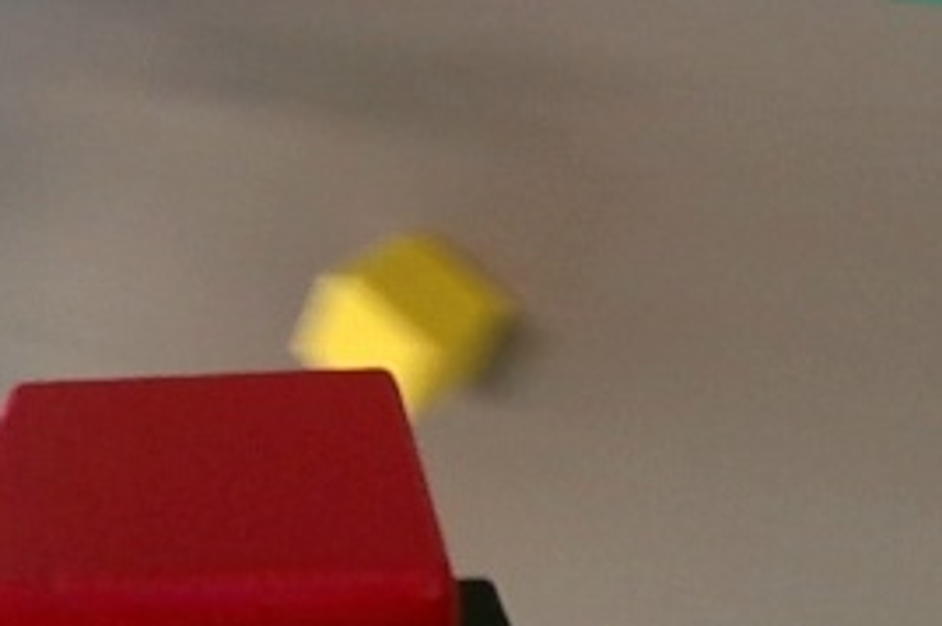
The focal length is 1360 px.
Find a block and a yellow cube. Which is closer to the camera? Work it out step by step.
Block: at (187, 599), depth: about 12.7 cm
Yellow cube: at (414, 313), depth: about 52.4 cm
Compare the depths: 12.7 < 52.4
Closer to the camera: block
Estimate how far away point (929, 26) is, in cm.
38.7
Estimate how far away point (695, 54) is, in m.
0.442
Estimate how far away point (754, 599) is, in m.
0.500
